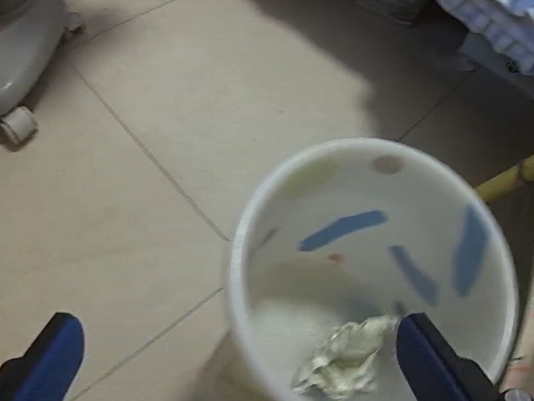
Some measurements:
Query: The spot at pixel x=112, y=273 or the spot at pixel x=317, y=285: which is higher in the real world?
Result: the spot at pixel x=317, y=285
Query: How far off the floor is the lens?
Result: 49.9 cm
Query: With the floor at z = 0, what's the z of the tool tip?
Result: 36.8 cm
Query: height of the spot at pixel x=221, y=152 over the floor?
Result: 0.0 cm
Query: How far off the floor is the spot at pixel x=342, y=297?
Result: 12.5 cm
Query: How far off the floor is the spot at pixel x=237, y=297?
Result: 31.1 cm
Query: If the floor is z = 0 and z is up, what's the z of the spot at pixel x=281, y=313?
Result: 12.9 cm
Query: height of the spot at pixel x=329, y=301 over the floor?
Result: 12.6 cm
